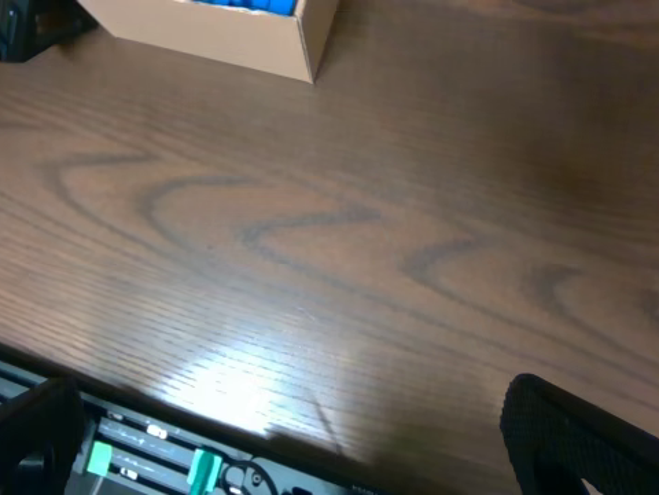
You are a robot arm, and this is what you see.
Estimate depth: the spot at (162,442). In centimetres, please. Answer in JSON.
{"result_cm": 34.6}
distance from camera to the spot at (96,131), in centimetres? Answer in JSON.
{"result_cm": 38.1}
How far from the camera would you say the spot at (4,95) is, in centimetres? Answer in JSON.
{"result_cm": 38.7}
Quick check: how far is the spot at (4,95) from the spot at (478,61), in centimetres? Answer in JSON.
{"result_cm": 42.3}
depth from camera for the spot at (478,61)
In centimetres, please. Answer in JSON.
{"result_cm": 36.8}
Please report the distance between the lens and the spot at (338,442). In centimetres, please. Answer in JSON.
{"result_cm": 35.7}
